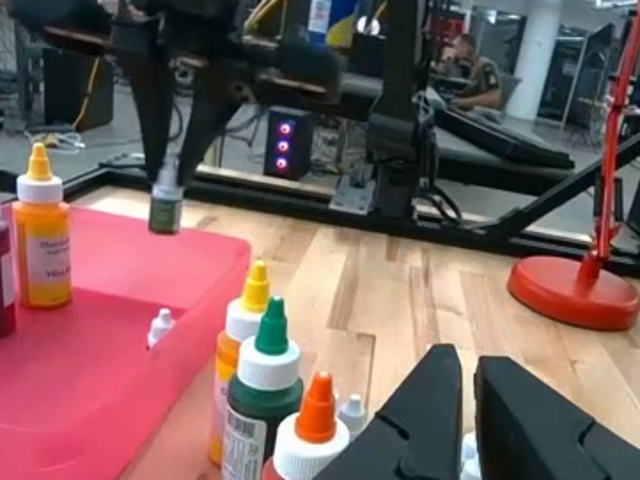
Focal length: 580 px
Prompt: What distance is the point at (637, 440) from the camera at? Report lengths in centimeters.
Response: Somewhere near 38.6 centimeters.

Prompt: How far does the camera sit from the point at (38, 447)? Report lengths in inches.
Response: Approximately 10.6 inches.

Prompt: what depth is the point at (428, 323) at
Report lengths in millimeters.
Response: 533 millimeters or so.

